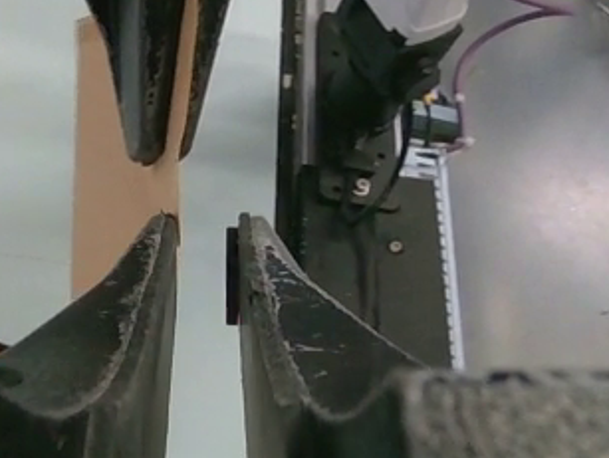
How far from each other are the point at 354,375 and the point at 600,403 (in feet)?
0.140

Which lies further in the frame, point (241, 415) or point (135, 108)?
point (241, 415)

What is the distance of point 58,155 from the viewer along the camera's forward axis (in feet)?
1.897

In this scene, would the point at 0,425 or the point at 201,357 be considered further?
the point at 201,357

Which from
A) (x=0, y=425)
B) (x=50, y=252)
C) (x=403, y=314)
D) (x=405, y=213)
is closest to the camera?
(x=0, y=425)

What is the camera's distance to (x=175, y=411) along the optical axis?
53.2 centimetres

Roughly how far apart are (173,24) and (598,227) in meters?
0.632

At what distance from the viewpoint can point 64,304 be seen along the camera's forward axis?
0.534 m

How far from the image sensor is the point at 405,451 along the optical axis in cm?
3.6

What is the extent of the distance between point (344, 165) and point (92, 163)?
45.0 cm

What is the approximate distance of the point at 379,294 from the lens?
611mm

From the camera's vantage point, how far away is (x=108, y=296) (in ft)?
0.331

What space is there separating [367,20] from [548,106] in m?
0.278

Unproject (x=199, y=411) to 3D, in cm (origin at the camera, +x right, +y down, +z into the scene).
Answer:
(-7.2, 12.3, 53.8)

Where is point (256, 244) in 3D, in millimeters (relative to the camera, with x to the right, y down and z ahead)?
(-8, 2, 127)

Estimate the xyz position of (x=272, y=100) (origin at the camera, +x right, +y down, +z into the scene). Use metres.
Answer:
(-0.028, -0.112, 0.668)

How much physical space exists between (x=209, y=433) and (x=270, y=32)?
35.8 centimetres

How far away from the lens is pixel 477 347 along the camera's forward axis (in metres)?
0.624

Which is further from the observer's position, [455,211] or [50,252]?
[455,211]

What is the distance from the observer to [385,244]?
63.0cm

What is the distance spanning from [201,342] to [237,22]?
11.78 inches

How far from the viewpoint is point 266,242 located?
128 millimetres

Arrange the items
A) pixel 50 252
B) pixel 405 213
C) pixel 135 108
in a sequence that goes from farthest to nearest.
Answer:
pixel 405 213
pixel 50 252
pixel 135 108
